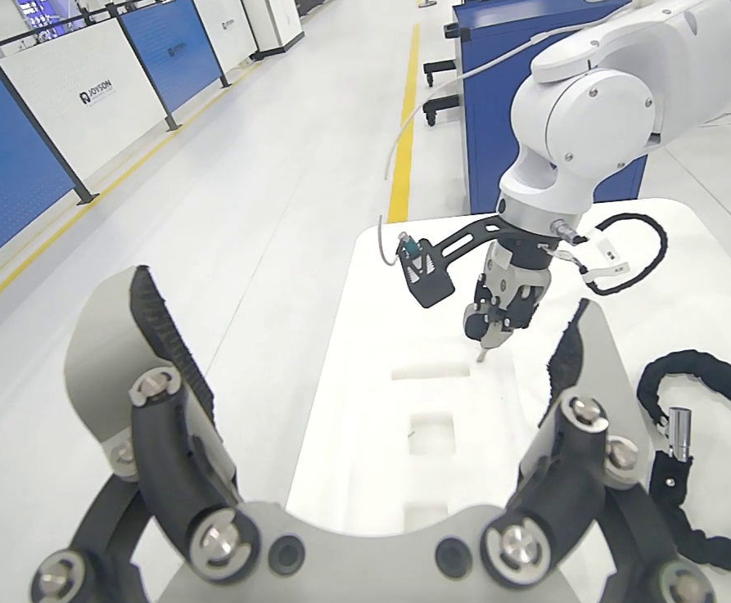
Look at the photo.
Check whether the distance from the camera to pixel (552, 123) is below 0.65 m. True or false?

true

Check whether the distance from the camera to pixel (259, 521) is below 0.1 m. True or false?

true

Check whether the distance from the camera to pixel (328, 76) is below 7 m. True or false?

true

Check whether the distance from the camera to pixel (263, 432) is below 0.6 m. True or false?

false

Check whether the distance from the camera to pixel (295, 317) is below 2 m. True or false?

true

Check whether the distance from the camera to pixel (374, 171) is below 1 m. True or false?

false

